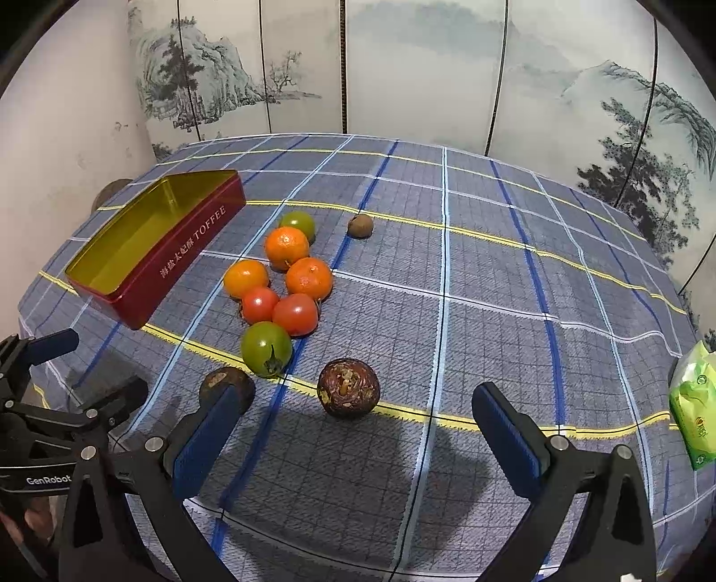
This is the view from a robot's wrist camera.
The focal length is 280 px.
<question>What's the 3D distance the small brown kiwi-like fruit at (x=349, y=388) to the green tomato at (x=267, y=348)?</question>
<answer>About 5.7 centimetres, straight-line.</answer>
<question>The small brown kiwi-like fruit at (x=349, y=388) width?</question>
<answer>Something like 3.9 centimetres.</answer>
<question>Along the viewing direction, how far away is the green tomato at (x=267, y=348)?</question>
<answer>Its depth is about 16.7 centimetres.</answer>
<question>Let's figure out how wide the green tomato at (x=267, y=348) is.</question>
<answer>It's about 3.5 centimetres across.</answer>
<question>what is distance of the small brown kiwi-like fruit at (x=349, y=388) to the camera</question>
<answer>Somewhere near 15.8 centimetres.</answer>
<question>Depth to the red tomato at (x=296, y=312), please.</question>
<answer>I'd say 19.1 centimetres.</answer>
